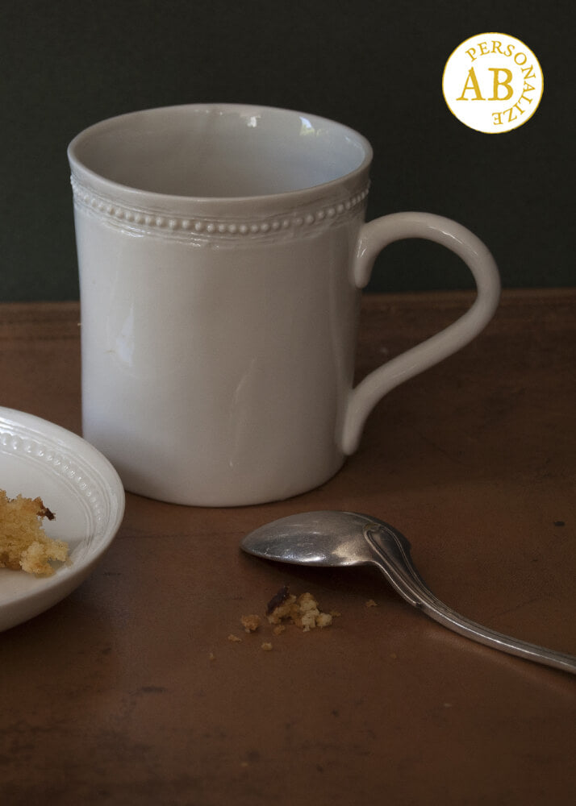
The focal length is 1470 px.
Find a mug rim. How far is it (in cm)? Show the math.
Position in the image: (212, 199)
Edges: (69, 160), (369, 163)
Apparent size = sqrt((369 - 69)^2 + (163 - 160)^2) = 300 px
Physical size: about 8.0 cm
Distance = focal length * physical size / apparent size = 1470 * 8.0 / 300 = 39.2 cm
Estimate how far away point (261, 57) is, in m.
0.514
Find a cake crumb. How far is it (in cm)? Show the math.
Position in the image: (298, 611)
Edges: (269, 604), (331, 620)
Apparent size = sqrt((331 - 269)^2 + (620 - 604)^2) = 64 px
Physical size: about 1.7 cm
Distance = focal length * physical size / apparent size = 1470 * 1.7 / 64 = 39.0 cm
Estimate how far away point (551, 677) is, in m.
0.362
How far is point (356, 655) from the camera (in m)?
0.370
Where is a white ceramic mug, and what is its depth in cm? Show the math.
Position in the image: (236, 297)
Edges: (230, 107), (240, 504)
Apparent size = sqrt((240 - 230)^2 + (504 - 107)^2) = 397 px
Physical size: about 11.2 cm
Distance = focal length * physical size / apparent size = 1470 * 11.2 / 397 = 41.5 cm
